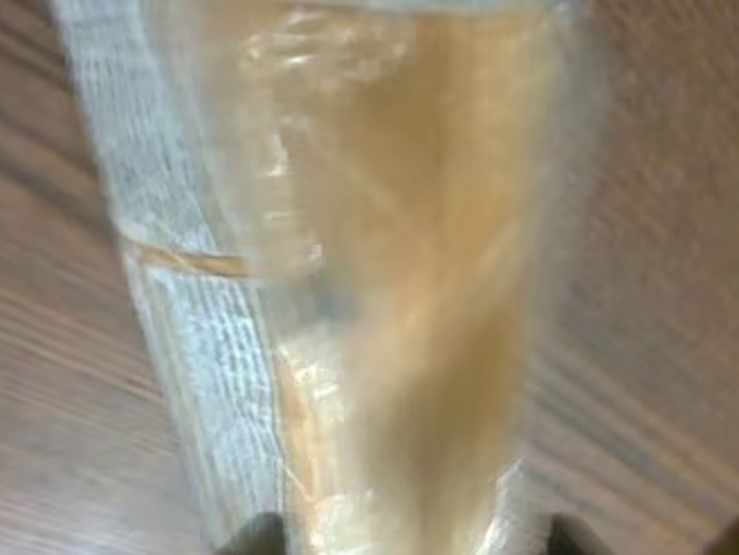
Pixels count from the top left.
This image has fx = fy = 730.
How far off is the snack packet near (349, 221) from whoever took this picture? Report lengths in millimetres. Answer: 144 mm
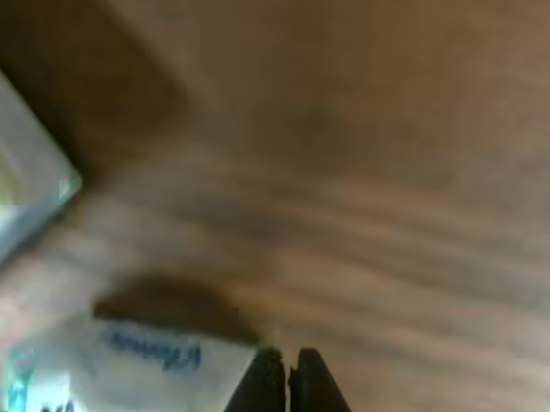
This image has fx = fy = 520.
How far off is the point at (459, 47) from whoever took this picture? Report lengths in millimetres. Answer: 93 mm
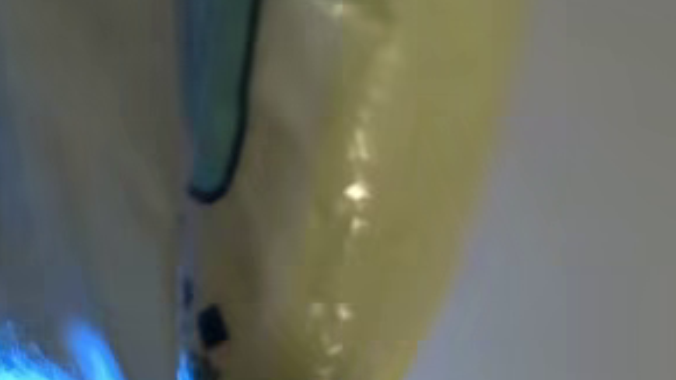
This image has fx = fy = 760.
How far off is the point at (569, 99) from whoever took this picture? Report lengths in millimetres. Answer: 200 mm
